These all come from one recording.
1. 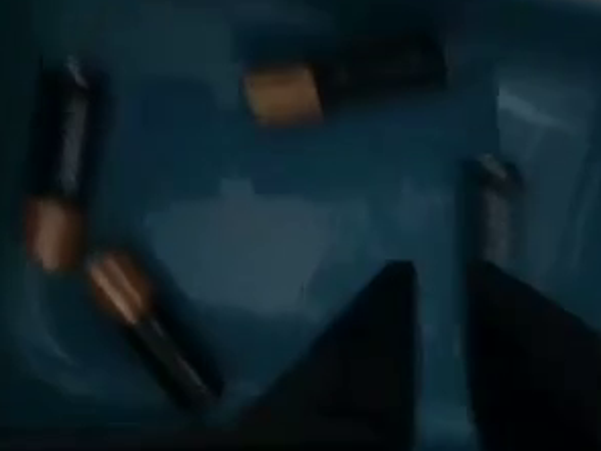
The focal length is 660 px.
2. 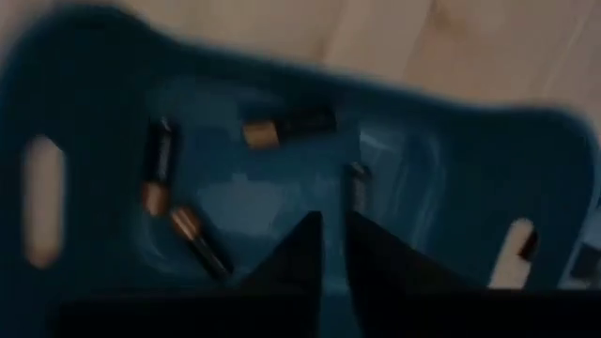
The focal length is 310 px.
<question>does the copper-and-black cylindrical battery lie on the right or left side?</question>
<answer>left</answer>
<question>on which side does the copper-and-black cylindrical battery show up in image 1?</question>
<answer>left</answer>
